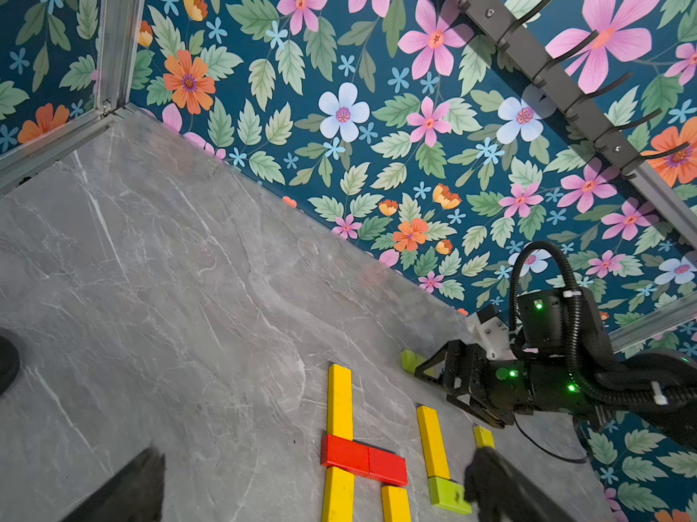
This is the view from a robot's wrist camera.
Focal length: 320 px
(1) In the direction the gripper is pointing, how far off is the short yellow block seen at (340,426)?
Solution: 8.1 inches
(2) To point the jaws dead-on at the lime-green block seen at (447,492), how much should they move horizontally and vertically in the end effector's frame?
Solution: Right: 6.4 inches, then down: 12.9 inches
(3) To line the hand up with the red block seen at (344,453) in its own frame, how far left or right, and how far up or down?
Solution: Right: 0.9 inches, then down: 9.4 inches
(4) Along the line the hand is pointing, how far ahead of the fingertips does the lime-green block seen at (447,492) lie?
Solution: 7.6 inches
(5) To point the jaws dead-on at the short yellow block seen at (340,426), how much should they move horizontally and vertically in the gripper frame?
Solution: Right: 0.8 inches, then down: 9.0 inches
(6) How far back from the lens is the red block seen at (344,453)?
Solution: 14.3 inches
